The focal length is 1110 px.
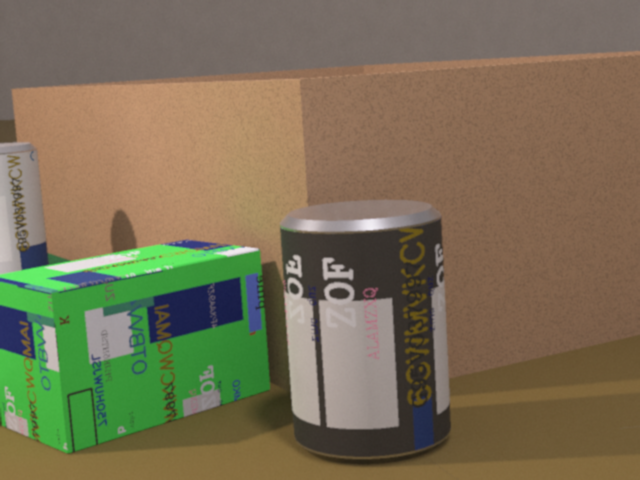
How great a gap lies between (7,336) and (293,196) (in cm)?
16.1

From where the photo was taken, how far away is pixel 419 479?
0.475m

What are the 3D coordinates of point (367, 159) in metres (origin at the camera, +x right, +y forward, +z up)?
(0.025, 0.578, 0.042)

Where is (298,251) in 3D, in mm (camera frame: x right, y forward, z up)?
(-9, 490, -5)

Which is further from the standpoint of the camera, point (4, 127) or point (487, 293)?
point (4, 127)

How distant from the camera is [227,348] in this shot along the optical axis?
1.949ft

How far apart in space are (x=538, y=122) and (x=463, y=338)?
0.424 feet

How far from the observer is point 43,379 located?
1.771ft

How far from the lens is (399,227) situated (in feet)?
1.569

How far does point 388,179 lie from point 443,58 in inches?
131.68

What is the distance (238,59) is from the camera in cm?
432.7

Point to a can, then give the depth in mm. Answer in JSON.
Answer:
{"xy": [366, 329], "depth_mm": 482}

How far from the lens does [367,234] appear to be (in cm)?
47.5

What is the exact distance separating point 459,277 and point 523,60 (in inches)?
17.50

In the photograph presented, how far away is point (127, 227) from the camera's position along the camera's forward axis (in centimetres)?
82.1

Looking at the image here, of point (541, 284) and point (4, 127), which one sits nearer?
point (541, 284)

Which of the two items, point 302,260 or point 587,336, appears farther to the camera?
point 587,336

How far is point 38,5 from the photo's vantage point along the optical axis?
4860 mm
